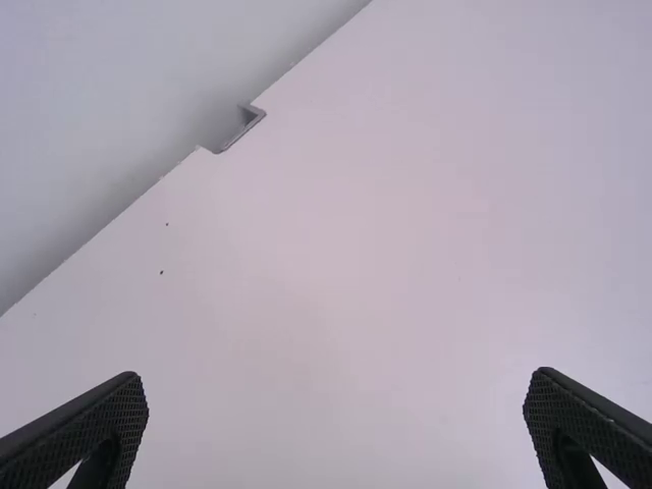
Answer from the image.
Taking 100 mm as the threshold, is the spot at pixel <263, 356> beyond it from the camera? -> Yes
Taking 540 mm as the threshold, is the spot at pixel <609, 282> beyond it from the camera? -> No
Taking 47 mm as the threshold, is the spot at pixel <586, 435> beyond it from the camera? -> Yes
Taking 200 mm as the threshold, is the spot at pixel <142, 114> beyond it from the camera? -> Yes
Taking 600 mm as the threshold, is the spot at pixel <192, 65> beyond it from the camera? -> No
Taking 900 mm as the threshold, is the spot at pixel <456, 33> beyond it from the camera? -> No
